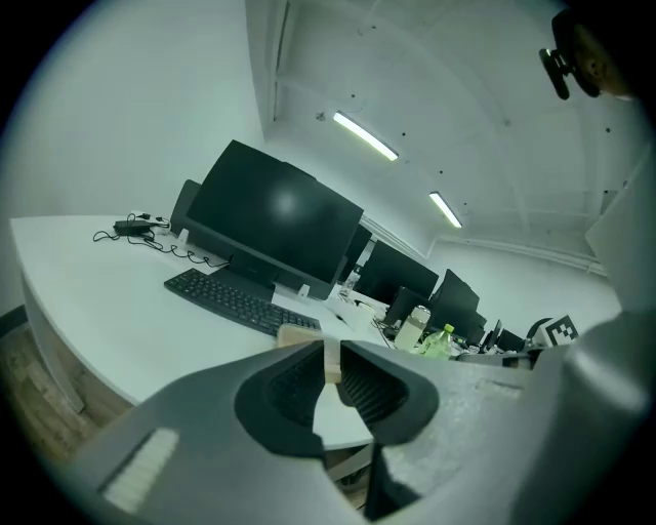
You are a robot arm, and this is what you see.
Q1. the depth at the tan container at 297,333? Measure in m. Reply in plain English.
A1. From where the picture was taken, the tan container at 297,333 is about 0.32 meters away.

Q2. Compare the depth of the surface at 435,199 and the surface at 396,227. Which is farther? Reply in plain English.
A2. Of the surface at 435,199 and the surface at 396,227, the more distant from the viewpoint is the surface at 396,227.

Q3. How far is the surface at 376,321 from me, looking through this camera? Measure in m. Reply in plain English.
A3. The surface at 376,321 lies at roughly 0.80 meters from the camera.

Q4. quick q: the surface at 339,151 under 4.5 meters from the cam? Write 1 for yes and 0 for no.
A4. 1

